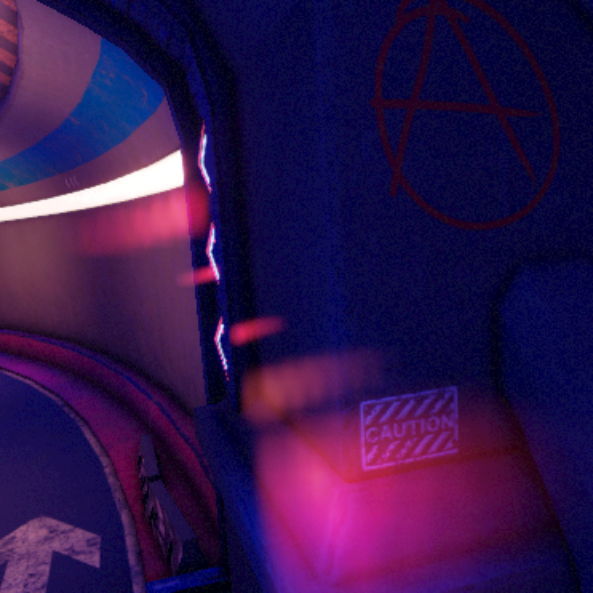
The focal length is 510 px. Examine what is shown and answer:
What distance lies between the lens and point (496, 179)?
440 centimetres

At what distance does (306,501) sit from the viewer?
4532 mm

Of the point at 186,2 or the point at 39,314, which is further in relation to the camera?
the point at 39,314

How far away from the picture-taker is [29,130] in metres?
17.4

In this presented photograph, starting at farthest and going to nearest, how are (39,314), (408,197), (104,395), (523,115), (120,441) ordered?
(39,314) > (104,395) > (120,441) > (523,115) > (408,197)

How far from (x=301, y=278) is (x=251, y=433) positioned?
91.4 inches

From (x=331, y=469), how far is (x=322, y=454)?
18 centimetres

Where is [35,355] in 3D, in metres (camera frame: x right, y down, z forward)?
(-14.20, 3.23, 26.01)

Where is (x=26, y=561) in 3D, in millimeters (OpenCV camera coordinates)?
(-5832, 5728, 10255)

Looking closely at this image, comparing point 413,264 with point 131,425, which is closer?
point 413,264

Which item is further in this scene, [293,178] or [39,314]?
[39,314]

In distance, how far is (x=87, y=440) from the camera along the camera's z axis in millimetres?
16196

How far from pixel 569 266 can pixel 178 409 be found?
40.0ft

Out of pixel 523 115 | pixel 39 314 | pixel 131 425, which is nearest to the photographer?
pixel 523 115

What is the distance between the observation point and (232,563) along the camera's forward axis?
24.7 feet

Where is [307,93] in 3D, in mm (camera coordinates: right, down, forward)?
(60, -1577, 4042)

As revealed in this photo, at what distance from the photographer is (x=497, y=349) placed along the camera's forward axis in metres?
4.60

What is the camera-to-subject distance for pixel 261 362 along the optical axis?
20.6ft

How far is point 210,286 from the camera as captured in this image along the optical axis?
27.5 ft

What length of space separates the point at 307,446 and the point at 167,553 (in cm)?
670

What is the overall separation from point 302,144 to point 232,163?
2.11 m

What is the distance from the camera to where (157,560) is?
399 inches

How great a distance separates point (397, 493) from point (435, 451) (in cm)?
50
